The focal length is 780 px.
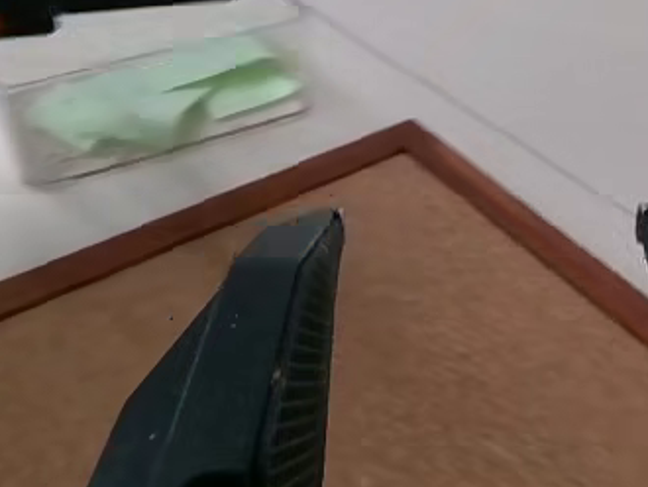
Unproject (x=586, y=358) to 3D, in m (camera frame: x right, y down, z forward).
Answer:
(0.090, 0.040, 0.262)

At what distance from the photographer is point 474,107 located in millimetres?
401

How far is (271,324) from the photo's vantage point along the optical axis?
0.236 feet

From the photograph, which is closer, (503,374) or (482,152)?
(503,374)

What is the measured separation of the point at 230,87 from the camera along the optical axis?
402 mm

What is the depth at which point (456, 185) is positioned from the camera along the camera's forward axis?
337mm

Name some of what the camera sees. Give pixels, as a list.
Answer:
- clear box (152,112)

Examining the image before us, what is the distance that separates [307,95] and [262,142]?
4.8 centimetres

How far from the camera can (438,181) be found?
34.1 cm

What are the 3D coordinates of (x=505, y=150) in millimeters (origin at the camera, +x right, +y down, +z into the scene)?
(90, -46, 372)

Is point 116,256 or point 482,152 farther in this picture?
point 482,152

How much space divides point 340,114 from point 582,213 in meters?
0.137

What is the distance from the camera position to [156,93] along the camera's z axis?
0.380 meters

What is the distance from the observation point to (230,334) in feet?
0.236

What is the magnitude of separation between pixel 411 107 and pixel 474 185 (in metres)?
0.086

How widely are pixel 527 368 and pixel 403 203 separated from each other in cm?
9.8

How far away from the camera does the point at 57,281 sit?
0.307 meters

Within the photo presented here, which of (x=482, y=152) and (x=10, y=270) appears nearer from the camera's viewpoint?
(x=10, y=270)
